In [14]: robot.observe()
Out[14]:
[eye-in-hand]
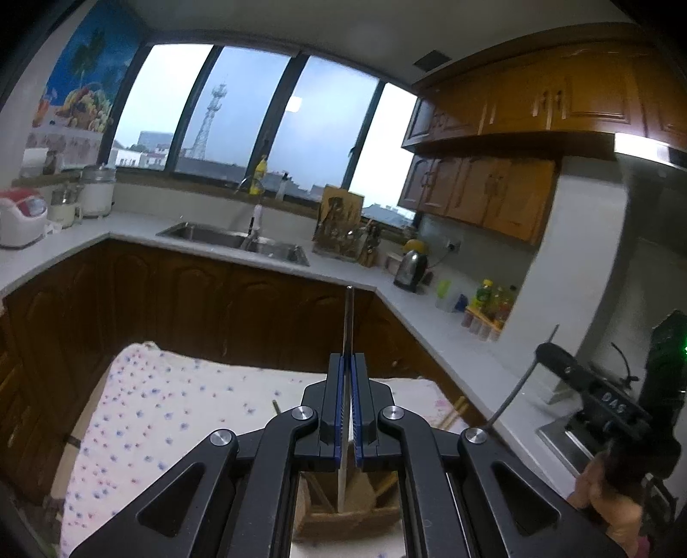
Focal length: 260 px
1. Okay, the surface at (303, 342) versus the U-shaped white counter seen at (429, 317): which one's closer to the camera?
That would be the U-shaped white counter seen at (429, 317).
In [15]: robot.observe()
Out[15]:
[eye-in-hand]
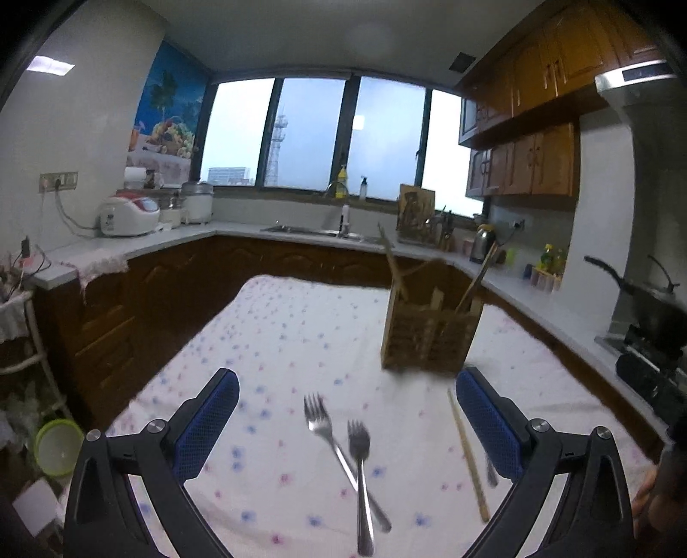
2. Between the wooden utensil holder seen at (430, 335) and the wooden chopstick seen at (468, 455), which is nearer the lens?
The wooden chopstick is nearer the lens.
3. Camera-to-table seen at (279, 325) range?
It's about 0.5 metres away.
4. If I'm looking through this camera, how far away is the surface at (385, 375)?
Close to 0.4 metres.
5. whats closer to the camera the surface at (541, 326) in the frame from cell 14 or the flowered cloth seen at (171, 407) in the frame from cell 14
Should be the flowered cloth seen at (171, 407) in the frame from cell 14.
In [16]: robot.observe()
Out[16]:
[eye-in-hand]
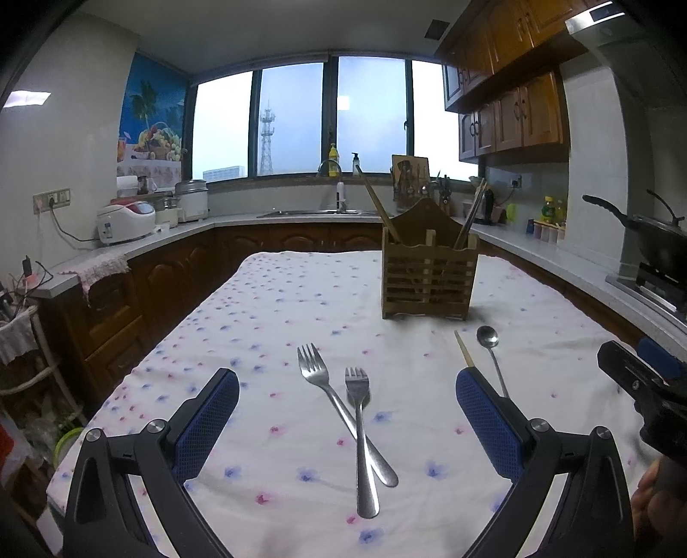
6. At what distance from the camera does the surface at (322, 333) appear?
I'd estimate 0.4 metres.
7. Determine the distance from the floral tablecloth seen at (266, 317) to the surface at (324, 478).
Close to 0.3 metres.
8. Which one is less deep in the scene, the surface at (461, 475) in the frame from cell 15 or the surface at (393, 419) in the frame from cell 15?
I'd say the surface at (461, 475) in the frame from cell 15.
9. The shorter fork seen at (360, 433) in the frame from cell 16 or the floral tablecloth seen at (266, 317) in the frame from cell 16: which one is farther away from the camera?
I'd go with the floral tablecloth.
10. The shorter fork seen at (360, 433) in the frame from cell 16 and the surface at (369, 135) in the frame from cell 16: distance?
Close to 2.2 metres.
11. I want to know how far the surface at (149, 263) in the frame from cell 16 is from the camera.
Around 0.9 metres.
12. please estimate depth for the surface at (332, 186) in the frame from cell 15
Somewhere near 1.9 metres.
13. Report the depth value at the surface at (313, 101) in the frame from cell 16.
The camera is 1.8 metres from the surface at (313, 101) in the frame from cell 16.
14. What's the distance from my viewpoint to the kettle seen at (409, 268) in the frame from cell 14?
It's about 1.4 metres away.
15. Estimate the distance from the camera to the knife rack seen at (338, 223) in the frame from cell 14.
1.6 metres or so.
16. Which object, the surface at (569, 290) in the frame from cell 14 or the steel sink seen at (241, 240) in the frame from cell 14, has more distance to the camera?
That would be the steel sink seen at (241, 240) in the frame from cell 14.
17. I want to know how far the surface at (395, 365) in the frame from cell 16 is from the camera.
About 0.3 metres from the camera.
